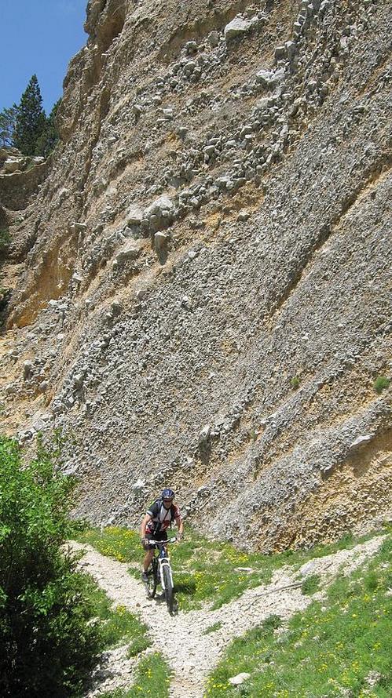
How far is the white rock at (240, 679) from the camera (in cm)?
898.4
